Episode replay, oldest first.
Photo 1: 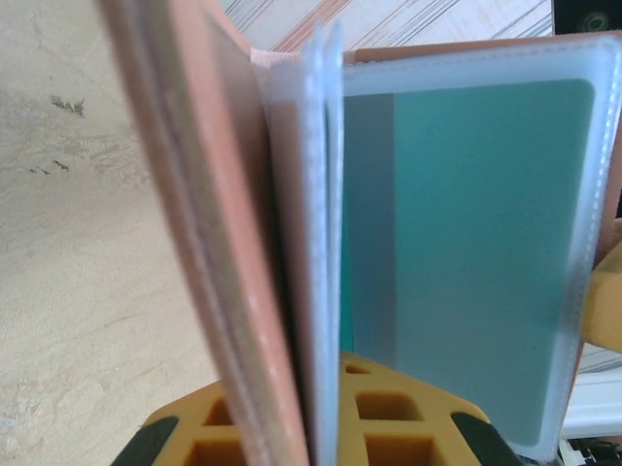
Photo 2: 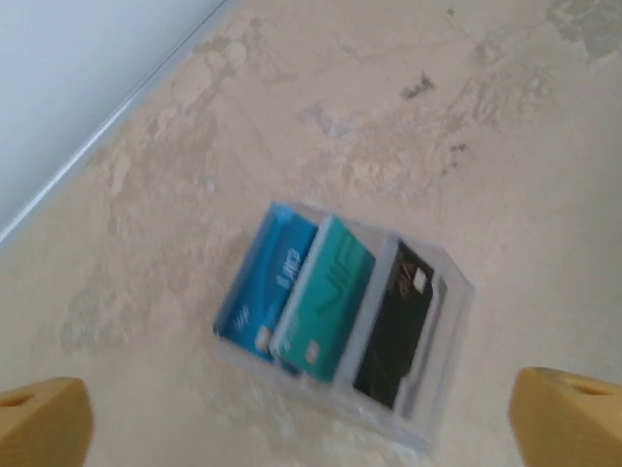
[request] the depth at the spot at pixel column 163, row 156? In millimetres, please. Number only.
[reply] 432
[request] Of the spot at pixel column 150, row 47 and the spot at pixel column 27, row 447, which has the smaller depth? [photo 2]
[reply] spot at pixel column 27, row 447
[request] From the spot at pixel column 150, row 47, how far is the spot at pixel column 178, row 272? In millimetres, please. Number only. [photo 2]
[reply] 357
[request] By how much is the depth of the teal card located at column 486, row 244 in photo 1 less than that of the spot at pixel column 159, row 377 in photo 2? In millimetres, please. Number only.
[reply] 226
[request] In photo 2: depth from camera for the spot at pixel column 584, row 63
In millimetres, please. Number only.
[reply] 360
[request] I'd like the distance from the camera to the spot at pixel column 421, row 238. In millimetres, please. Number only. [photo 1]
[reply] 95
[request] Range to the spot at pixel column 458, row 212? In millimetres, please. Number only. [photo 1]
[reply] 91
